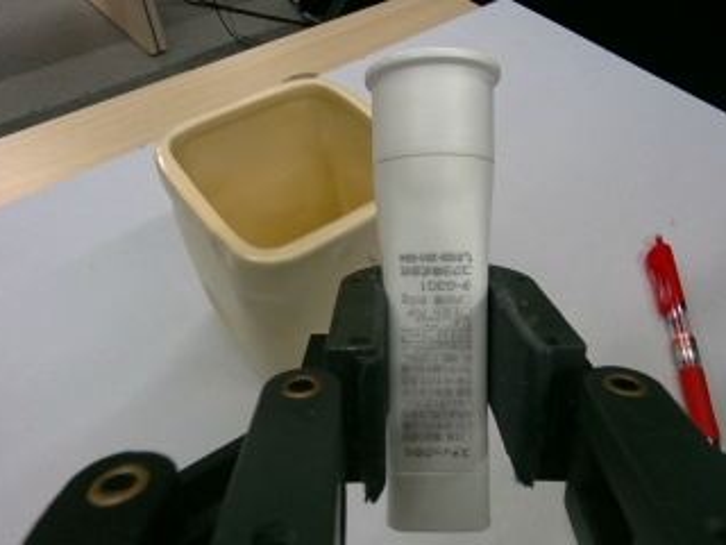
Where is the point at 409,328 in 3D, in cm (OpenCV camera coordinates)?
(0.8, 1.0, 8.8)

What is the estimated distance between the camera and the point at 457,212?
8.2 centimetres

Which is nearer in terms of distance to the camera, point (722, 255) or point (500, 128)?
point (722, 255)

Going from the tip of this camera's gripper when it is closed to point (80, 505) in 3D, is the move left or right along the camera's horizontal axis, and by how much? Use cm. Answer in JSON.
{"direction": "left", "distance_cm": 4.8}

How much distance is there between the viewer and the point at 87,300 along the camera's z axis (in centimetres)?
27.6

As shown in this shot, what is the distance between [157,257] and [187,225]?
11.4cm

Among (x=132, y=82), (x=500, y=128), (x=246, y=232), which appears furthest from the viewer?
(x=132, y=82)

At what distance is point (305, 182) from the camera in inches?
9.52

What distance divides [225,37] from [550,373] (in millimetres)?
1994

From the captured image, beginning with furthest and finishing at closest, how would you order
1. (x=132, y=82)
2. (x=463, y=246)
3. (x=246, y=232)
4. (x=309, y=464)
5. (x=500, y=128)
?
(x=132, y=82)
(x=500, y=128)
(x=246, y=232)
(x=463, y=246)
(x=309, y=464)

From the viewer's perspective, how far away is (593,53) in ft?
1.468

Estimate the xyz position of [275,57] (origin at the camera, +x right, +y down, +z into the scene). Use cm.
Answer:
(-8.1, -20.1, 46.6)

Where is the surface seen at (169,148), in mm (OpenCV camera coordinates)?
(-72, -46, 186)

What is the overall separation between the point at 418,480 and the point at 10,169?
0.396 m

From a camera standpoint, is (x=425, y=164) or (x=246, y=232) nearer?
(x=425, y=164)

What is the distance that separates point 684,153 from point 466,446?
0.384 meters

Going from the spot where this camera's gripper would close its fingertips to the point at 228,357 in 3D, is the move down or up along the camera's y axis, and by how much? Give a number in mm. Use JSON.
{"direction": "down", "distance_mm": 36}

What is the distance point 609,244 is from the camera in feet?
1.020

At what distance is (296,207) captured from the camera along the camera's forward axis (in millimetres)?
249

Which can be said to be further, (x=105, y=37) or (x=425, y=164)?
(x=105, y=37)

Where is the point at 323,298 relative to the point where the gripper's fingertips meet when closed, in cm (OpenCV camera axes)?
(-3.1, 0.2, 6.6)

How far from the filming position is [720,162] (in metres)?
0.363

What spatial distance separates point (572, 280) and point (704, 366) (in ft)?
0.276

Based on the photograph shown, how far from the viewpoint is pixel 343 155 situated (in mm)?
231

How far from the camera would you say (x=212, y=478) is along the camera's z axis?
6.7 centimetres

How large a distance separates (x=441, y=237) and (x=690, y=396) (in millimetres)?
232

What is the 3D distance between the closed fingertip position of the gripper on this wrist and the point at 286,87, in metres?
0.138
